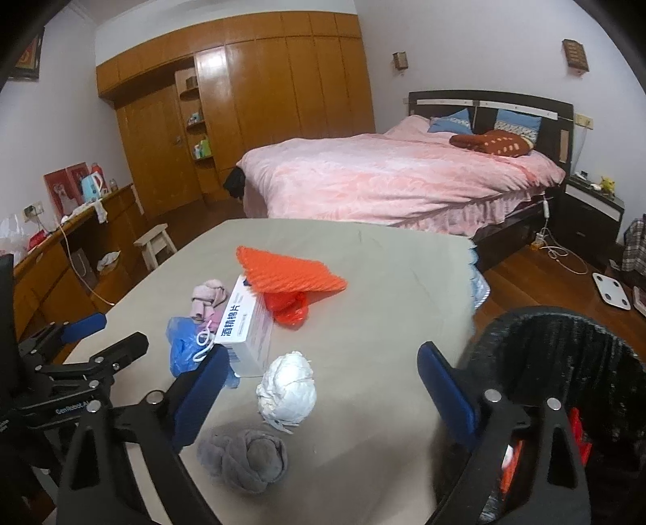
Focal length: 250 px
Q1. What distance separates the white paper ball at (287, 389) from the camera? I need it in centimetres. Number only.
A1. 16.6

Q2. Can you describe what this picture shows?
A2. A bedroom with wooden cabinets and a pink-covered bed, seen past black and blue gripper parts, with crumpled items and a box on a pale table and a black-lined bin beside it.

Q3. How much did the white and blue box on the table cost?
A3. The photo doesn't show a price for the box, so I can't tell what it cost.

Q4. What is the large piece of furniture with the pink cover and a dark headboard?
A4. A bed

